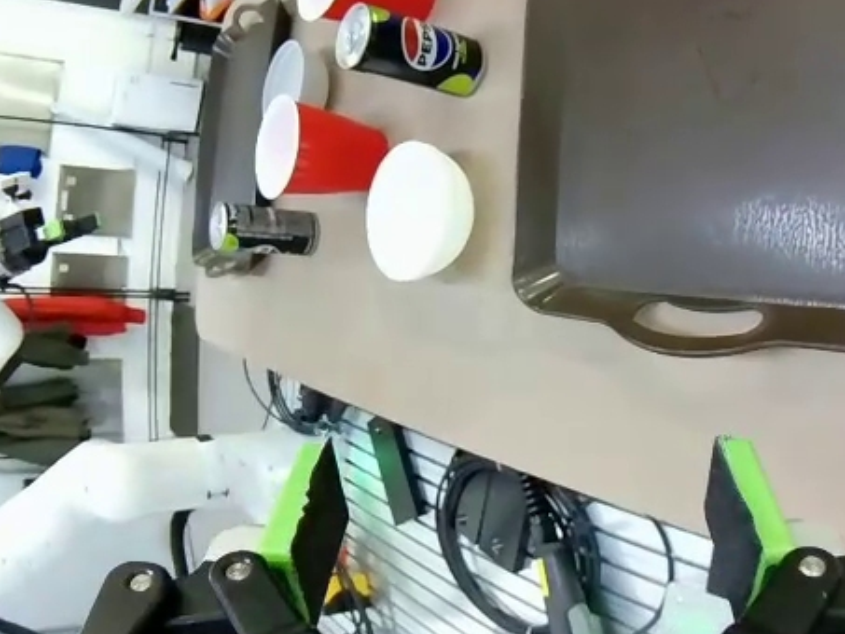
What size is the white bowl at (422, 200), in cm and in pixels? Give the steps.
Actual span: about 10.9 cm
Edges: (419, 142), (419, 278)
Span in the image = 278 - 142 = 136 px
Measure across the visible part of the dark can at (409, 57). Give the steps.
Actual span: about 4.9 cm
Edges: (404, 81), (418, 21)
Span in the image = sqrt((418 - 404)^2 + (81 - 21)^2) = 62 px
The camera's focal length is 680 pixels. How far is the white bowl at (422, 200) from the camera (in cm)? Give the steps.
Distance from the camera = focal length * actual span / span in the image = 680 * 10.9 / 136 = 54.5 cm
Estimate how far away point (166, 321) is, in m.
3.662
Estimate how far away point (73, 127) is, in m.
2.995
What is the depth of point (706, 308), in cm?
38.7
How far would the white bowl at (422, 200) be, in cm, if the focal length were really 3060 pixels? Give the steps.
Distance from the camera = focal length * actual span / span in the image = 3060 * 10.9 / 136 = 245.2 cm
